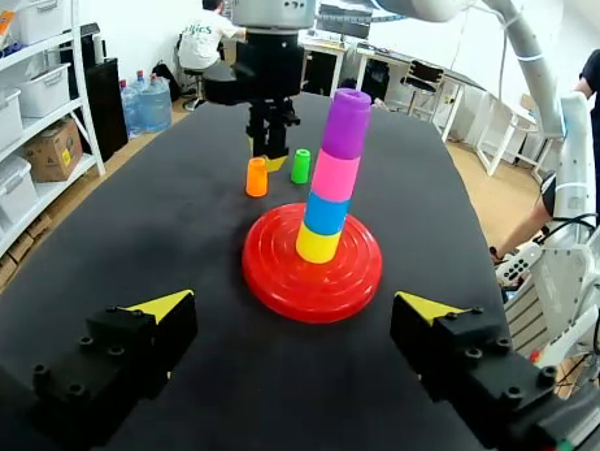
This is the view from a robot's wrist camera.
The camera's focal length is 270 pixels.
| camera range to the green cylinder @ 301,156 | 44 centimeters |
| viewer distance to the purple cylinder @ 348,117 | 21 centimeters |
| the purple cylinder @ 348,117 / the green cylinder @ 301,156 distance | 23 centimeters |
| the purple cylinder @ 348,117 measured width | 3 centimeters |
